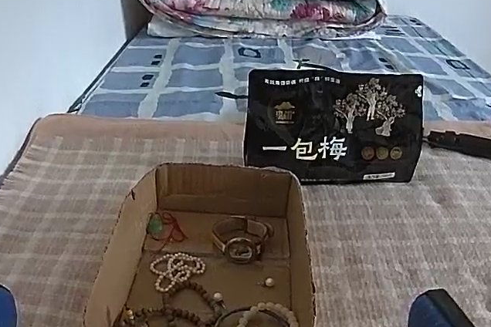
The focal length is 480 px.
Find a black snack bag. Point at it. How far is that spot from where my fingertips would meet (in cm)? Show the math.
Where the fingertips would meet: pixel (206, 278), depth ≈ 13.1 cm
Black snack bag: pixel (323, 125), depth ≈ 59.3 cm
Forward = object depth - fingertip depth = 59.3 - 13.1 = 46.2 cm
Right of the fingertips ≈ 14.7 cm
Down from the fingertips ≈ -7.2 cm
Total distance = sqrt(forward^2 + right^2 + down^2) = sqrt(46.2^2 + 14.7^2 + (-7.2)^2) = 49.0 cm
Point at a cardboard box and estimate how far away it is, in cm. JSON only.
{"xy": [203, 194], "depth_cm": 55.2}
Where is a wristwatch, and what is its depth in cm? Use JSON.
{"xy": [237, 237], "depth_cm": 50.9}
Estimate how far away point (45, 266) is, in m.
0.473
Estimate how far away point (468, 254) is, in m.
0.474
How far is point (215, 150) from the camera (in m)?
0.703
